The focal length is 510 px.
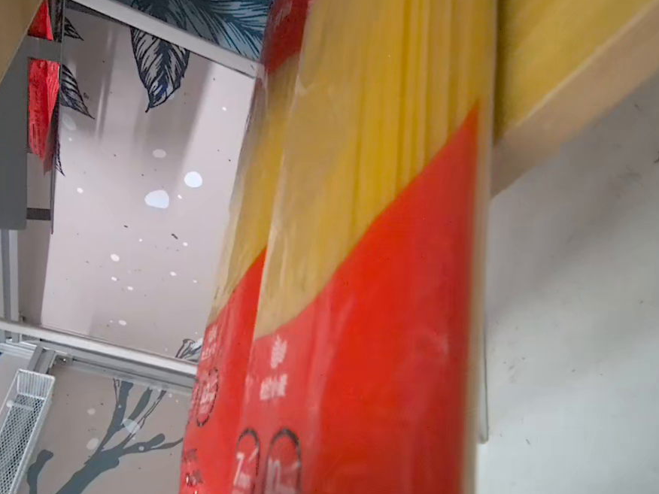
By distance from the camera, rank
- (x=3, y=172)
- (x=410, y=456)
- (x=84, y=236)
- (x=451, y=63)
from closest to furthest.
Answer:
(x=410, y=456) → (x=451, y=63) → (x=3, y=172) → (x=84, y=236)

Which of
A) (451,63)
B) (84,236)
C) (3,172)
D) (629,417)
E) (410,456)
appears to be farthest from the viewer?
(84,236)

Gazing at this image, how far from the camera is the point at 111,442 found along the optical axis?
2.606ft

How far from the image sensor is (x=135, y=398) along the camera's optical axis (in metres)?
0.854

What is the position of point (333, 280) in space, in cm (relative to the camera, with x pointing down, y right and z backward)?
(0.6, 0.0, -9.0)

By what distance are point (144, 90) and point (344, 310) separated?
547 mm

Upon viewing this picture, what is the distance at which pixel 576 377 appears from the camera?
0.269 m

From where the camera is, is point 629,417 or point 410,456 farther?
point 629,417

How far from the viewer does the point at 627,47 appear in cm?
8.6

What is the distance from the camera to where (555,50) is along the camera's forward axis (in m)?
0.098

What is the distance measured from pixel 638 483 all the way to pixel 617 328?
0.067 m

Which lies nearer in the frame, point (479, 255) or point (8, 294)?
point (479, 255)

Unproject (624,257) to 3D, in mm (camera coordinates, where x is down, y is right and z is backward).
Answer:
(6, 147, -266)

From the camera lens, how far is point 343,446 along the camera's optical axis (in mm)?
76

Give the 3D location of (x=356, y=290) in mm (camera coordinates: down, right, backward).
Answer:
(7, 4, -86)

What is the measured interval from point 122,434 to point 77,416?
7.7 cm

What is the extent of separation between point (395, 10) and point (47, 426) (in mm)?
871

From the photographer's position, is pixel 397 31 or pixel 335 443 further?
pixel 397 31

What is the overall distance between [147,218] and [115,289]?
16.1 cm

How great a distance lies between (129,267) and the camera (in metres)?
0.738

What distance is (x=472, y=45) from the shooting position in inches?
4.11

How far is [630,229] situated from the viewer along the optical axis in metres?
0.267
